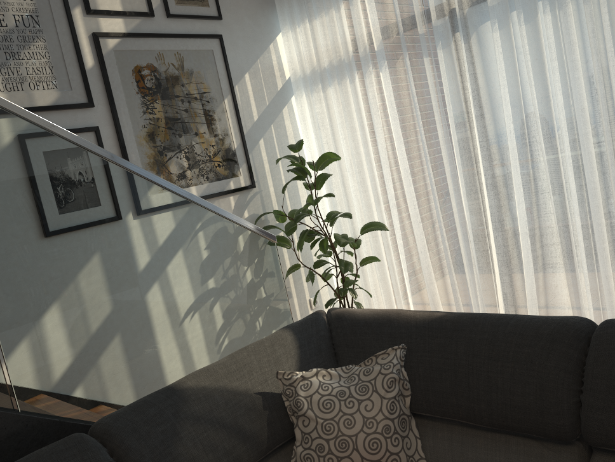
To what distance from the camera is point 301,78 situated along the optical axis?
3895 mm

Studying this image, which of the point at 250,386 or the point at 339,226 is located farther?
the point at 339,226

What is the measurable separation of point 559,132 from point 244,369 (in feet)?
7.01

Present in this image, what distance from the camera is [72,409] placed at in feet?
5.35

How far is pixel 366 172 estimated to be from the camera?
3.71m

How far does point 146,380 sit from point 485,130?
7.13ft

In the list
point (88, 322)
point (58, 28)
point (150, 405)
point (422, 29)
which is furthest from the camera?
point (422, 29)

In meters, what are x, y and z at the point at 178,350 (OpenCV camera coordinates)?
(-0.43, 0.40, 1.89)

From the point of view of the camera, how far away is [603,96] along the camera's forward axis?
8.56ft

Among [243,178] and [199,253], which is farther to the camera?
[243,178]

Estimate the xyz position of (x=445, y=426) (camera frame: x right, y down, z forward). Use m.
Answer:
(0.40, 0.56, 1.62)

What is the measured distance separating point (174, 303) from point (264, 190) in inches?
76.5

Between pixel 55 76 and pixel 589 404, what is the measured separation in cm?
269

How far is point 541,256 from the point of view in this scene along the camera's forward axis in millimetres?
3086

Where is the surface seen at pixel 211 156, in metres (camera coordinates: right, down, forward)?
(-0.59, -0.46, 3.45)

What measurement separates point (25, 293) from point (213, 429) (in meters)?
0.64

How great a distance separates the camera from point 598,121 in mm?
2774

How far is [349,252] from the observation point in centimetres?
377

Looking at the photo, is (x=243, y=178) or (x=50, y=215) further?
(x=243, y=178)

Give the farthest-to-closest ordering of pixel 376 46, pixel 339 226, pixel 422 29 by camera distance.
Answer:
1. pixel 339 226
2. pixel 376 46
3. pixel 422 29

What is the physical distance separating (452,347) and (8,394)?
124 cm

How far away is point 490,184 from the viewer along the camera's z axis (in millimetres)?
3073

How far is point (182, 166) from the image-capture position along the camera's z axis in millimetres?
3293
